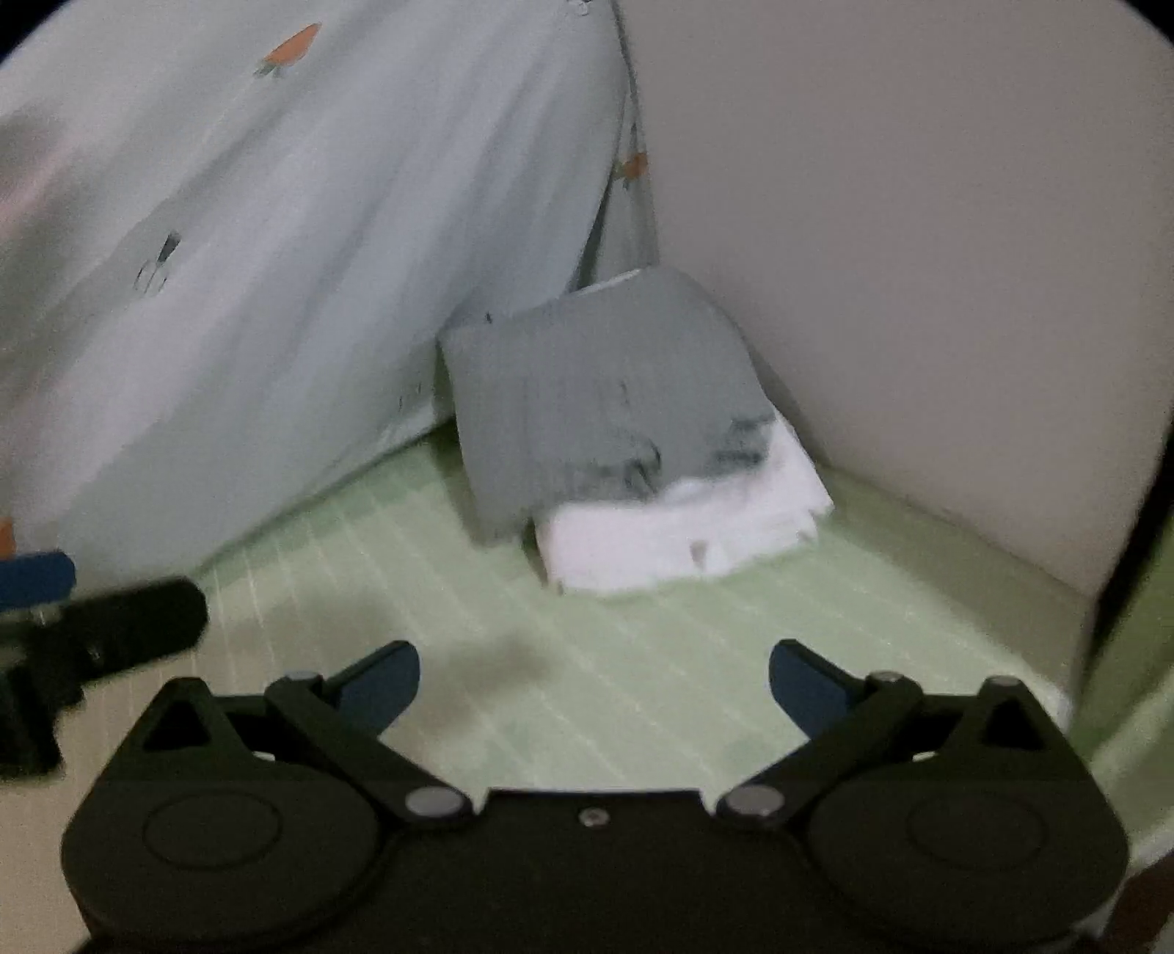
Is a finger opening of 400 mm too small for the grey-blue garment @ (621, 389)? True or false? false
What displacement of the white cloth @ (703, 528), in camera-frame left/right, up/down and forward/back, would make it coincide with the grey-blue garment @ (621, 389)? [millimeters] left 58, up 113, forward 47
